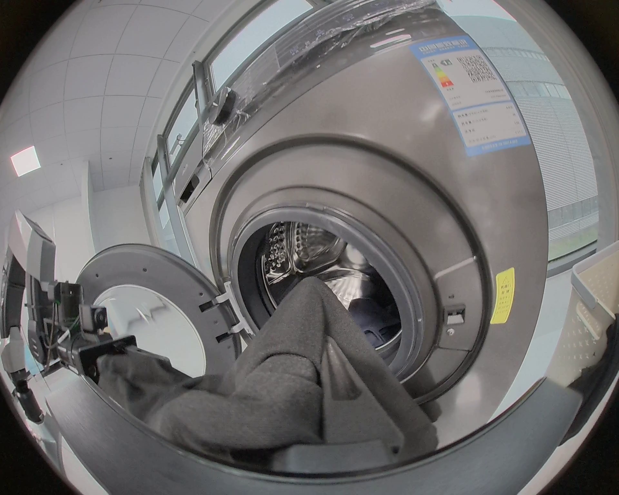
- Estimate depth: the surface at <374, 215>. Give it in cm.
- 14.9 cm or so.
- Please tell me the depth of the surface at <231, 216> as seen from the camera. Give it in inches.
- 10.3 in, roughly.
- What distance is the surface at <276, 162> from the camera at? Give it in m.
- Close to 0.183 m.
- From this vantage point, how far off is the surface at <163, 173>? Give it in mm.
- About 2021 mm from the camera.
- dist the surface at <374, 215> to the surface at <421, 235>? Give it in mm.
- approx 46 mm
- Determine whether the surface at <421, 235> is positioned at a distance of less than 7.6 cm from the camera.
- No
